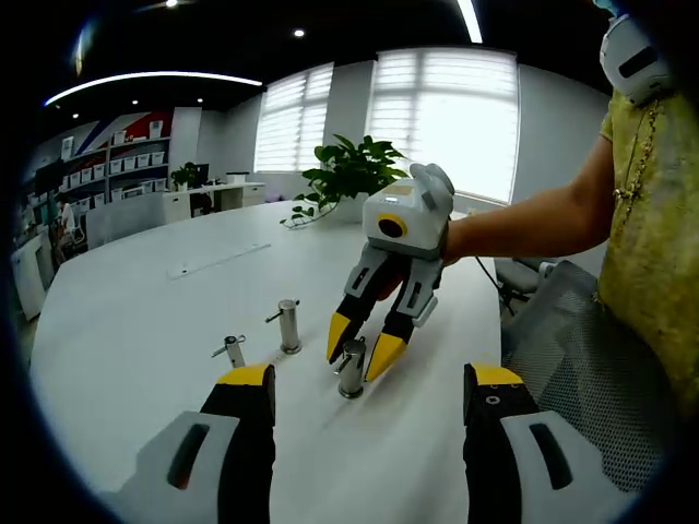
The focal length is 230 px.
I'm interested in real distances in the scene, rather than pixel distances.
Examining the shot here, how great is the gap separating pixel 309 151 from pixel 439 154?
1836mm

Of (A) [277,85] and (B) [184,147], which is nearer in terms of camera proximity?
(A) [277,85]

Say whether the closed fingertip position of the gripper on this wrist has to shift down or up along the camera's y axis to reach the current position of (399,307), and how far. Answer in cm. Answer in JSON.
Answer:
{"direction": "up", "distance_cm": 2.2}

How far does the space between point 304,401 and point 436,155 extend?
2433 millimetres

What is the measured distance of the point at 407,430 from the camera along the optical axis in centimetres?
16.9

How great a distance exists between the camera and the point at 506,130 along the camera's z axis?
1.652m

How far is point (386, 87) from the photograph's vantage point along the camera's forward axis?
2.108 m

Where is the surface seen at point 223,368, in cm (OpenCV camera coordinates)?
(-15.9, 11.5, 20.3)

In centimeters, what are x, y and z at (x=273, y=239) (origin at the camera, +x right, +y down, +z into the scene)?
(-26.4, -7.6, 62.5)

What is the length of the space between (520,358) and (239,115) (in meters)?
5.422

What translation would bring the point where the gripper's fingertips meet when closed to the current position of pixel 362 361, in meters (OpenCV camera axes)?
(-0.006, 0.027, 0.077)

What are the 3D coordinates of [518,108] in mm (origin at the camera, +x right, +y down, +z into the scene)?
(1506, -1552, 1491)

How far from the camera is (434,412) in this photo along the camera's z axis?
0.189 meters

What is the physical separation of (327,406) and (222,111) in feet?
20.479

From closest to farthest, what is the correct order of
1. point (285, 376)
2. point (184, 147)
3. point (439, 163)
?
point (285, 376), point (439, 163), point (184, 147)

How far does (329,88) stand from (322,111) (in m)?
0.368

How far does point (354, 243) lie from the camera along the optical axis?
656mm

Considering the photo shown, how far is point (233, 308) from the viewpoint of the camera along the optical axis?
30.9cm

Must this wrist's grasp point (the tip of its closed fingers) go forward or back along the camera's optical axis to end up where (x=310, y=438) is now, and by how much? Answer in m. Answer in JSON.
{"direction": "forward", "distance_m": 0.038}

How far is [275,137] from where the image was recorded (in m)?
3.193

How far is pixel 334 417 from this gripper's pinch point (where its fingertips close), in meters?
0.107

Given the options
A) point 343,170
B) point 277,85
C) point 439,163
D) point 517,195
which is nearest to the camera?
point 343,170

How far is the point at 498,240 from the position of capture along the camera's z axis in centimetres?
24.4

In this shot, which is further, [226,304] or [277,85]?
[277,85]

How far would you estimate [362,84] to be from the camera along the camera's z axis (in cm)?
220.3

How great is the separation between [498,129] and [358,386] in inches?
96.90

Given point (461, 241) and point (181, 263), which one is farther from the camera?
point (181, 263)
